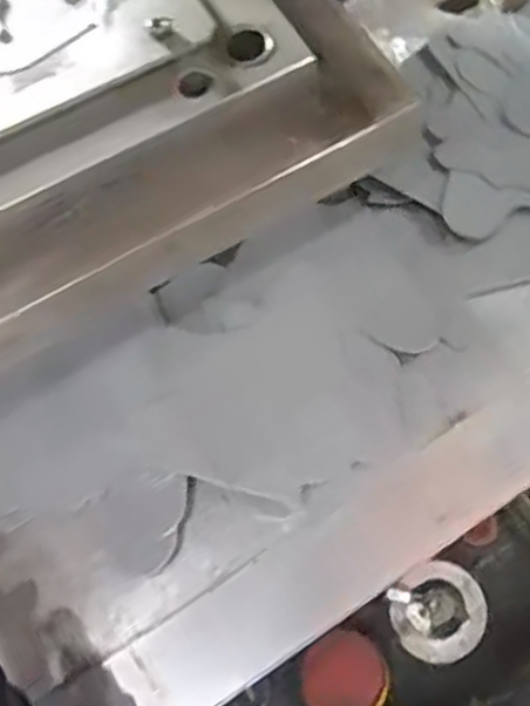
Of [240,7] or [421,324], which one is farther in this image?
[421,324]

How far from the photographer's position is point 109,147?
1.523 ft

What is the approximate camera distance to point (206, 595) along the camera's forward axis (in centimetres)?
55.6

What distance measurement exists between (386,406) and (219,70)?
255 mm

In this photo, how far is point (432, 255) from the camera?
23.88 inches

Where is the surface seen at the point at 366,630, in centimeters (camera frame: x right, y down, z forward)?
(7.5, 19.5, 59.6)

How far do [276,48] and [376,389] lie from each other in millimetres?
246

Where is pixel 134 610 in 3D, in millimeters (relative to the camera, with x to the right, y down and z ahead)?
(-81, 162, 557)

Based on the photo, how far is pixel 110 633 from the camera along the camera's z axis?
0.55 meters

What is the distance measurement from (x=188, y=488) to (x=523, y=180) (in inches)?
13.48

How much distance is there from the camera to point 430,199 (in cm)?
61.4

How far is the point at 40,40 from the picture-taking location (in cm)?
48.4

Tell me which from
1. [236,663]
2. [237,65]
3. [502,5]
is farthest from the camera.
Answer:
[502,5]

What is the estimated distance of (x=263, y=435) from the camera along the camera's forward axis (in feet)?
1.90

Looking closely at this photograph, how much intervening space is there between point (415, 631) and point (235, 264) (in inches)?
11.70

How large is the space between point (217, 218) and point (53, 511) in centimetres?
23.1

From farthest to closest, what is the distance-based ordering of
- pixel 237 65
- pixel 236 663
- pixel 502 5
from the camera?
pixel 502 5, pixel 236 663, pixel 237 65

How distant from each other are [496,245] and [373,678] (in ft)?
1.06

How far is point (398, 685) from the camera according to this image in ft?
1.93

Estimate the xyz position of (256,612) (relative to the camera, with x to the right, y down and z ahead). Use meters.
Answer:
(-0.003, 0.166, 0.552)

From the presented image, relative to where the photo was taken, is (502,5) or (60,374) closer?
(60,374)

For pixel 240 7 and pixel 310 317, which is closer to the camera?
pixel 240 7

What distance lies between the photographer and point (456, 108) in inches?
25.41
